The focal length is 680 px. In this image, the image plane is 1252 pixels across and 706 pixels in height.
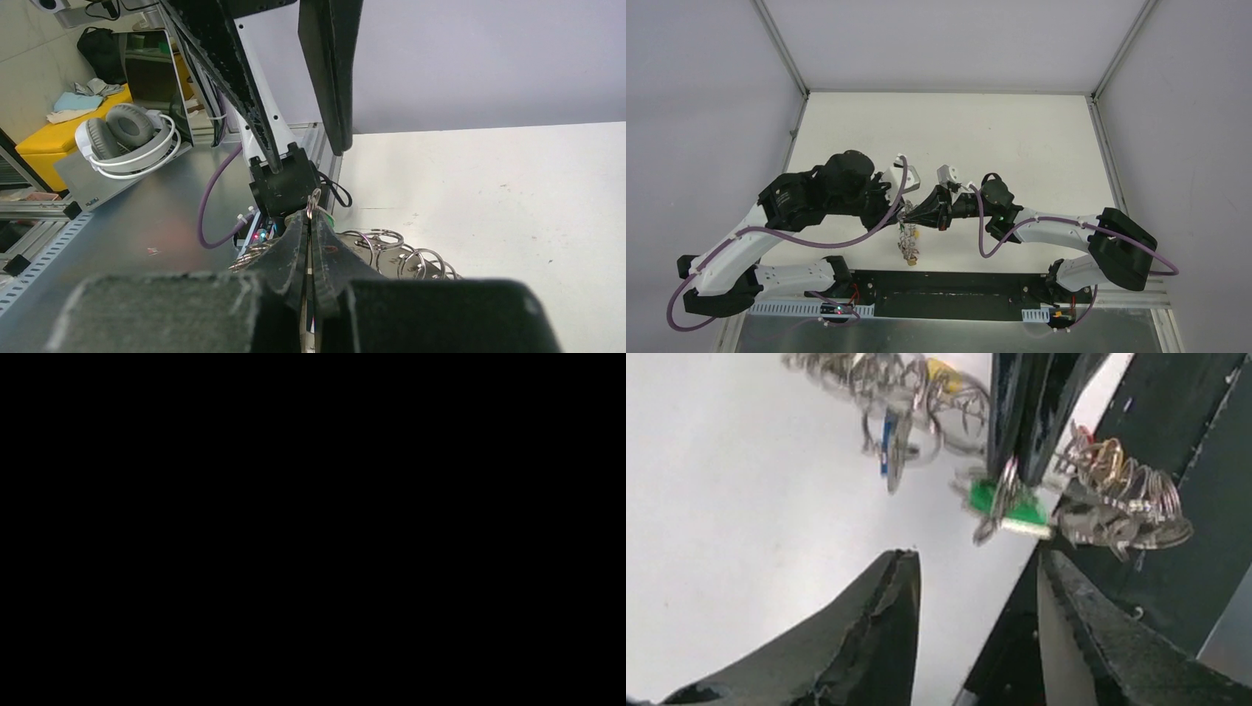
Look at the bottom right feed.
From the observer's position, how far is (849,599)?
0.362 feet

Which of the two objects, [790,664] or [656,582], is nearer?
[790,664]

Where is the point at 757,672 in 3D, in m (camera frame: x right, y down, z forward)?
(-0.021, 0.017, 0.083)

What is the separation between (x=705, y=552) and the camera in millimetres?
438

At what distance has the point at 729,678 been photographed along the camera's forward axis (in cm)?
8.1

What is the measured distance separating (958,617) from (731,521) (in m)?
0.155

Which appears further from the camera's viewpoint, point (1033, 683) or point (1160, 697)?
point (1033, 683)

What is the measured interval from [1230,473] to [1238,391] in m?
0.051

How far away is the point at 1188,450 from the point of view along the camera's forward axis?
0.403 metres

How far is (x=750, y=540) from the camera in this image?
434 millimetres

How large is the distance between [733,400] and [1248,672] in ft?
1.206

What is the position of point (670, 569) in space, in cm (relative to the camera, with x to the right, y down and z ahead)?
(-16.9, 2.5, 44.2)

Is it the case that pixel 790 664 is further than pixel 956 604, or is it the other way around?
pixel 956 604

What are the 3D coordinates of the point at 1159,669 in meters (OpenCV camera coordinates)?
(0.027, 0.017, 0.081)

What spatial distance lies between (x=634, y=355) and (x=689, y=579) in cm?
14.2

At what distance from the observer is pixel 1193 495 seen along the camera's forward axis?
16.06 inches

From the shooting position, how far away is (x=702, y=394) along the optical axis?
1.368 ft

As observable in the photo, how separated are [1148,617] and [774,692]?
38.3cm

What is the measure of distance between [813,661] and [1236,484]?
0.378 metres

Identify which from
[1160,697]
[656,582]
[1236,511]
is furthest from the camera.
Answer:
[656,582]

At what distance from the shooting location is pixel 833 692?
7.6cm

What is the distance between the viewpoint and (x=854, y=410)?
411 mm

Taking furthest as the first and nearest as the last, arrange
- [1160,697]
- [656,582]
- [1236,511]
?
[656,582] > [1236,511] > [1160,697]
